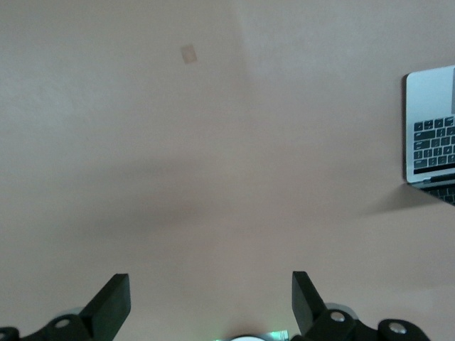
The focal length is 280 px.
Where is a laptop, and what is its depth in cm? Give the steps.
Location: (430, 91)
Endpoints: (430, 69), (430, 193)
Size in the image = 193 - 69 = 124 px
Physical size: about 22.4 cm
Distance = focal length * physical size / size in the image = 280 * 22.4 / 124 = 50.6 cm
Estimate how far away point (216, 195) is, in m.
0.557
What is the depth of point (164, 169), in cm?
54.2
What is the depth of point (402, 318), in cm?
64.0
